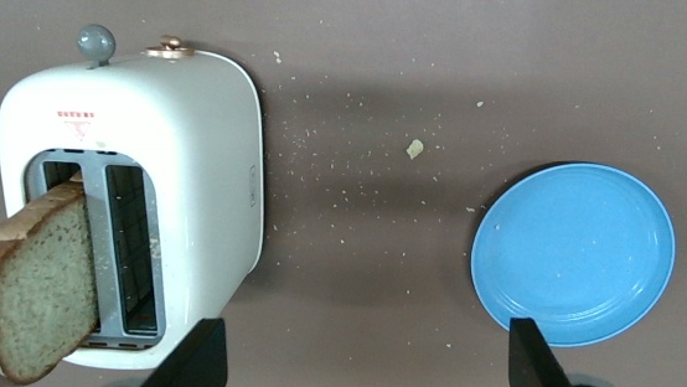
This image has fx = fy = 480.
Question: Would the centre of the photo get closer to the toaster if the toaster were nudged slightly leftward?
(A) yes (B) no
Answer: B

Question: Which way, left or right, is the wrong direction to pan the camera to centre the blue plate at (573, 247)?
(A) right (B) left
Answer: B

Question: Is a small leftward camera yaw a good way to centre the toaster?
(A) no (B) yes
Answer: B

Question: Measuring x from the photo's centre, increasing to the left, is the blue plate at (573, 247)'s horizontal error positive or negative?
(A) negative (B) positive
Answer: A

